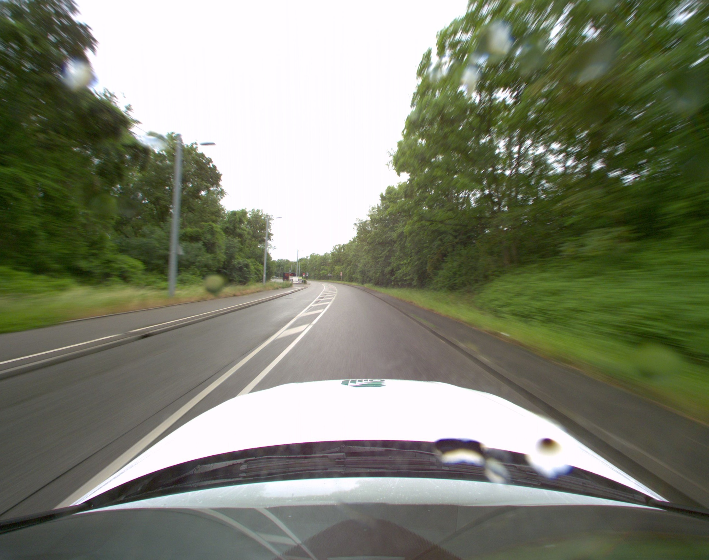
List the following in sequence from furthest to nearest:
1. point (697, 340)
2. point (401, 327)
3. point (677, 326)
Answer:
point (401, 327) → point (677, 326) → point (697, 340)

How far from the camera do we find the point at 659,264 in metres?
6.25

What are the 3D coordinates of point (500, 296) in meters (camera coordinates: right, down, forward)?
(4.82, 0.61, 9.05)

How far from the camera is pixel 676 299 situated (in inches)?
183

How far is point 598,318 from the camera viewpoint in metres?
5.32

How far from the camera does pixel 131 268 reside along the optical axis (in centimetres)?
1802

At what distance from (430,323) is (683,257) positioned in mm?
5975

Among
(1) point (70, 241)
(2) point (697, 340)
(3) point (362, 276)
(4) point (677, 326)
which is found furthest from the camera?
(3) point (362, 276)

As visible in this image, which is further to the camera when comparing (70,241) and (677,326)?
(70,241)

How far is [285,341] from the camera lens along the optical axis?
662 cm

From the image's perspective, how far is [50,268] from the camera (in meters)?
14.5

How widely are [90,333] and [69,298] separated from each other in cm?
421

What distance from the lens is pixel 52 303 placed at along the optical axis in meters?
8.86

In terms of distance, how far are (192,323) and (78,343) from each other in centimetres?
349

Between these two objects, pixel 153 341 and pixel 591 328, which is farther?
pixel 153 341

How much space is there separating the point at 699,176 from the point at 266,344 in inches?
437

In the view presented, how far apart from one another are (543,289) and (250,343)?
27.0ft

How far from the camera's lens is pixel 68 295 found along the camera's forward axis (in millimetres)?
9724

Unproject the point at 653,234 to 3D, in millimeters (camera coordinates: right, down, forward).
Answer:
(10042, -1488, 9050)

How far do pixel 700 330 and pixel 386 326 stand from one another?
249 inches

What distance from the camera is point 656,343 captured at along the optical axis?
4432mm

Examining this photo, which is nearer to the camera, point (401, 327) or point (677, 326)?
point (677, 326)

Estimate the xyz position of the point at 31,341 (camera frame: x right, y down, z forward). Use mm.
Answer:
(-7292, 1387, 5895)
